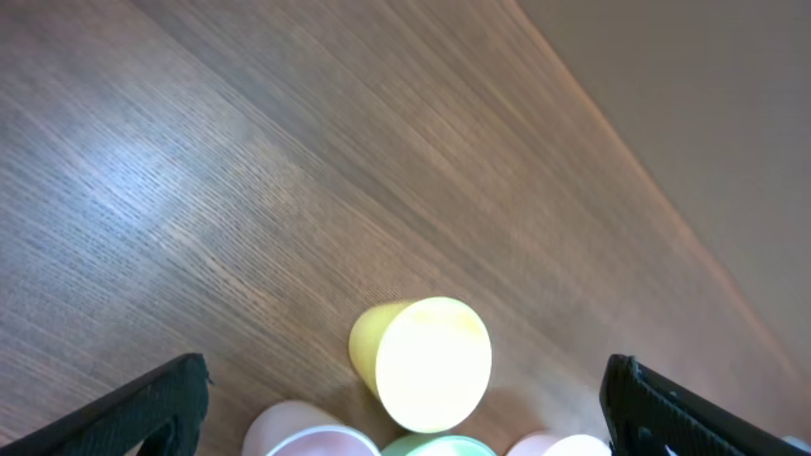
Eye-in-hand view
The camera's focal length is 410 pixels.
Would the gripper still be short of the pale yellow cup at <421, 354> after advancing 5 cm in the direction it points?
Answer:
Yes.
Exercise: find the lateral displacement from the fingertips to the pale yellow cup at <421, 354>. Give it in centimetres.
Answer:
Around 0.9 cm to the right.
